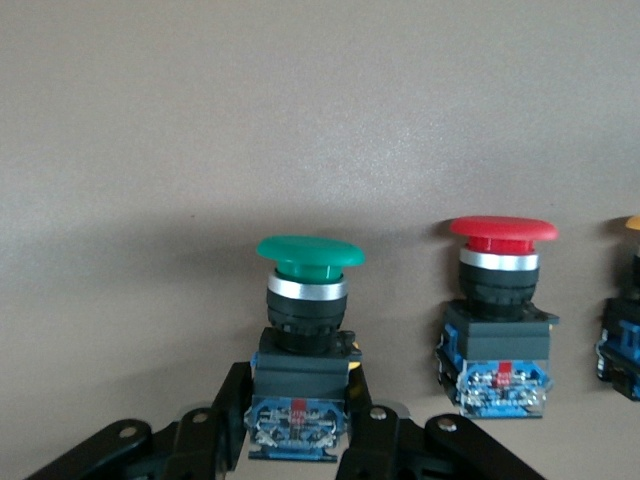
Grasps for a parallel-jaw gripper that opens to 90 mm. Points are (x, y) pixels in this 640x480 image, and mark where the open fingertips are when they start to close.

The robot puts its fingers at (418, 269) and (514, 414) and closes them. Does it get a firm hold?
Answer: Yes

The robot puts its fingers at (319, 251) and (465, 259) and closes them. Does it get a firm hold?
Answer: No

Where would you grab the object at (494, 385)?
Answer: [[416, 308], [556, 307]]

